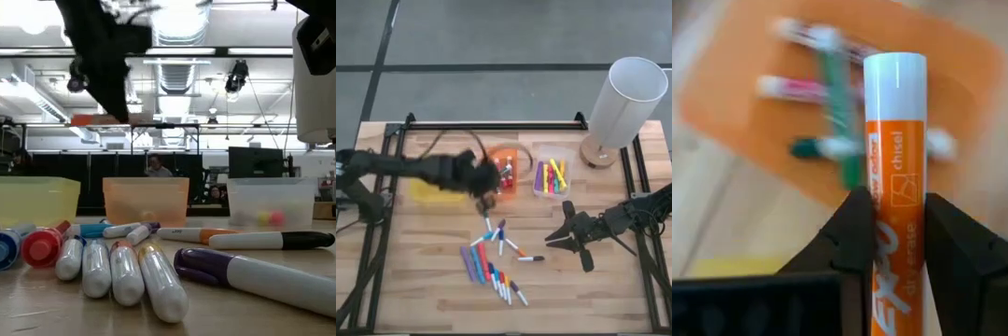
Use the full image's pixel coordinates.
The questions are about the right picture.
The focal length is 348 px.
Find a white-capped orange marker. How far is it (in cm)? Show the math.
Position in the image: (896, 154)
Endpoints: (871, 194), (925, 193)
Apparent size = sqrt((925 - 871)^2 + (194 - 193)^2) = 54 px
Physical size: about 1.5 cm
Depth = focal length * physical size / apparent size = 348 * 1.5 / 54 = 9.7 cm
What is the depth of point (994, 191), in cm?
24.5
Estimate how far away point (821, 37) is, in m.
0.254
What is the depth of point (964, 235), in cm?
7.6
